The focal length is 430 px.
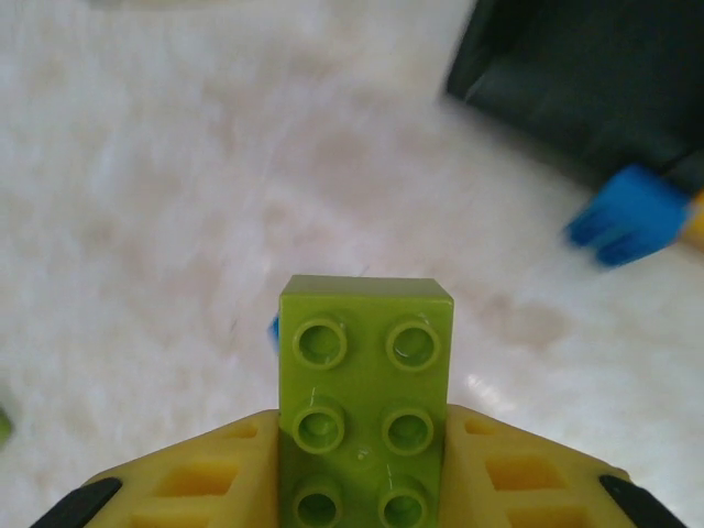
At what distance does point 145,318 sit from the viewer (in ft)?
0.83

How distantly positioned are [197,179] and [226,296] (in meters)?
0.07

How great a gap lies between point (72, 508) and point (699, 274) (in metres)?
0.26

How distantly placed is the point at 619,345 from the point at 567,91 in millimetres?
122

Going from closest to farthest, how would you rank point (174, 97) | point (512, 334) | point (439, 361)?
point (439, 361) < point (512, 334) < point (174, 97)

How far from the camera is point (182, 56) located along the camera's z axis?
0.28 m

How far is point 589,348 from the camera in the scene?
0.21 m

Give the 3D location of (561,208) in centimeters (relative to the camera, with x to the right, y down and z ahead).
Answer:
(10.9, -3.1, 22.3)

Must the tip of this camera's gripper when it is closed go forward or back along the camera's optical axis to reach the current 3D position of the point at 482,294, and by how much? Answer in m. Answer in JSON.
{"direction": "forward", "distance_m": 0.130}

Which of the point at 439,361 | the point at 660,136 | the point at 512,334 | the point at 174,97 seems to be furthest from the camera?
the point at 174,97

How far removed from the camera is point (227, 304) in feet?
0.81

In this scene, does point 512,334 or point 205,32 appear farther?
point 205,32

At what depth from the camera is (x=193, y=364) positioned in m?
0.24

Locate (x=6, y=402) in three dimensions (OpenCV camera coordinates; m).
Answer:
(-0.210, 0.081, 0.260)

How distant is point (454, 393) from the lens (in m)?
0.22

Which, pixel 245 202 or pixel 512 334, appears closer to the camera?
pixel 512 334

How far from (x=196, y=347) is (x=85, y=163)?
5.77 inches

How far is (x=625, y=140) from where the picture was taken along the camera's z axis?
18.3 cm

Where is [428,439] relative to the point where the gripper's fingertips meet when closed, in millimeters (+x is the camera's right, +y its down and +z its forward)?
(13, -4, -14)

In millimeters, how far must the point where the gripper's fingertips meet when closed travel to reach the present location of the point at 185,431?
180

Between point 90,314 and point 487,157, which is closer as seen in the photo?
point 487,157

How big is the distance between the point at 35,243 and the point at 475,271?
274 millimetres

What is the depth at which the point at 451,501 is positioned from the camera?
6.3 cm

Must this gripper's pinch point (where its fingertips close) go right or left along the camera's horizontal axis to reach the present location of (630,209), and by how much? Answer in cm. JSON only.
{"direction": "right", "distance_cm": 11.1}

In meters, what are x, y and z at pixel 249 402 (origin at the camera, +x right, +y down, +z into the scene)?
(-0.056, 0.072, 0.235)

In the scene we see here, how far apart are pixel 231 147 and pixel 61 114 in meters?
0.13

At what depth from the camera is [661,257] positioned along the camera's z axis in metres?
0.21
